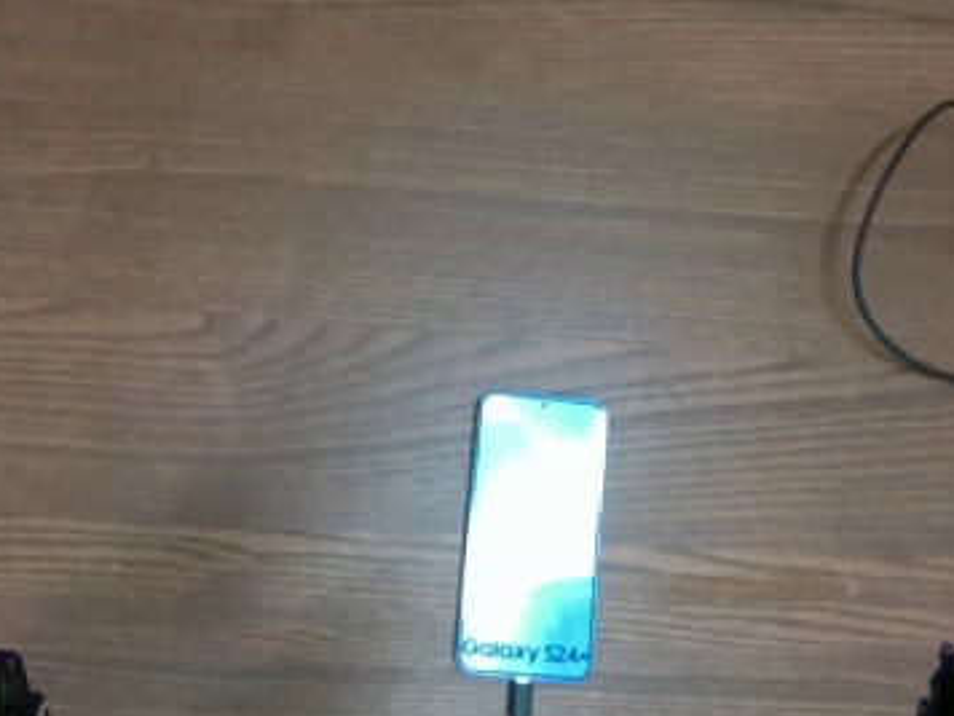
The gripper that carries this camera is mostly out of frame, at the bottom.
Q: Which way should the end effector shift to line up with the phone located at (537, 497), left or right?
A: Right
Q: depth of the phone located at (537, 497)
No need to be exact.
A: 498 millimeters
